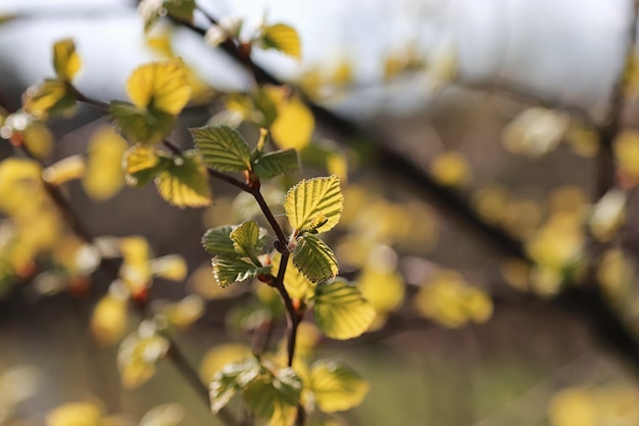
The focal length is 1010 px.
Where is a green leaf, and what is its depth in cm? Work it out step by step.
Location: (141, 122)
Endpoints: (109, 111), (169, 132)
Size in the image = sqrt((169 - 109)^2 + (132 - 111)^2) = 64 px
Real size ≈ 2.5 cm
Depth = focal length * real size / size in the image = 1010 * 2.5 / 64 = 39.5 cm
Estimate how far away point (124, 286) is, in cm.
51.1
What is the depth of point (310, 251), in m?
0.326
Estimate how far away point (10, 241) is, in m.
0.560
